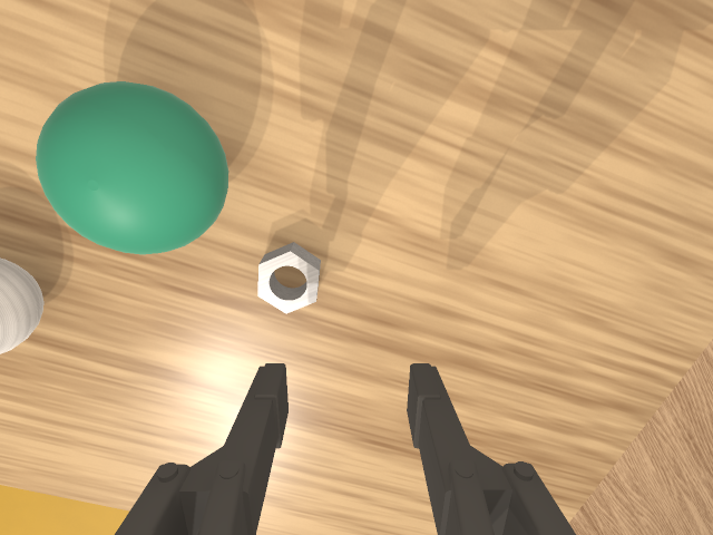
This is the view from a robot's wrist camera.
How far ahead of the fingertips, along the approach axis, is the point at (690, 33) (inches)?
2.1 inches
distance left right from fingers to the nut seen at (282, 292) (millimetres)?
left by 30 millimetres
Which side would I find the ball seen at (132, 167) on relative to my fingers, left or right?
left
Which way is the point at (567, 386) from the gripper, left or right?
right
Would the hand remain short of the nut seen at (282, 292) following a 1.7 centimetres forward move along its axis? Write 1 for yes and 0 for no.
1
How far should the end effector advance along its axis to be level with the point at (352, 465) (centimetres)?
4.9 centimetres
